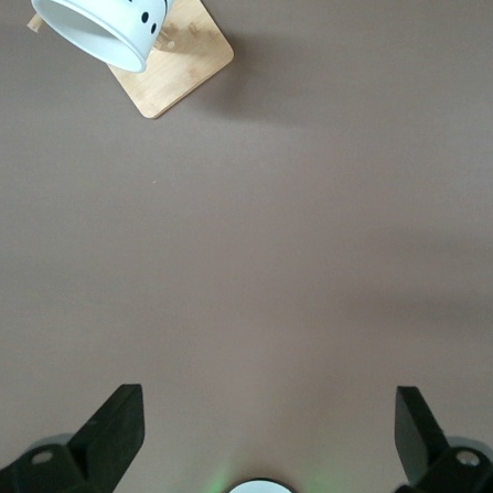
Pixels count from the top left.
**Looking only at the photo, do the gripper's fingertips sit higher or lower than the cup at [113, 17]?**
In the photo, the gripper's fingertips appear lower than the cup at [113, 17].

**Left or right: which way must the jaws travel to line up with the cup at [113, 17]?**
Left, that's it.

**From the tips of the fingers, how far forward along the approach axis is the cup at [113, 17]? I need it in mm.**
The cup at [113, 17] is 191 millimeters ahead.

